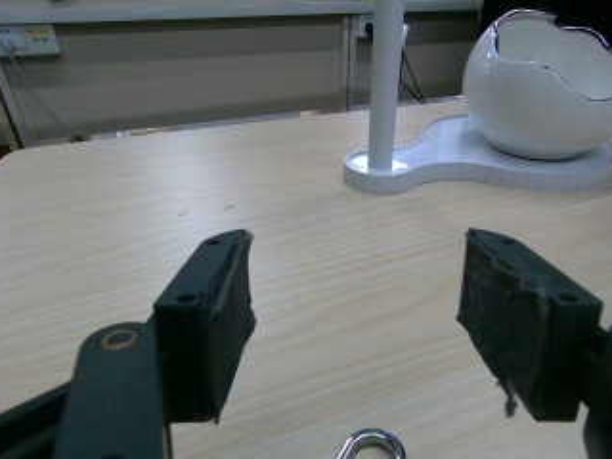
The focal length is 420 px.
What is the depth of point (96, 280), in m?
0.231
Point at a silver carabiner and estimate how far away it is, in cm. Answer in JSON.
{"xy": [370, 437], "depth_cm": 14.9}
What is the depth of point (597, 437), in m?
0.063
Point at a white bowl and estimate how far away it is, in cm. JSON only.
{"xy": [555, 88], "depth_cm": 29.1}
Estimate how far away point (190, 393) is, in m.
0.073
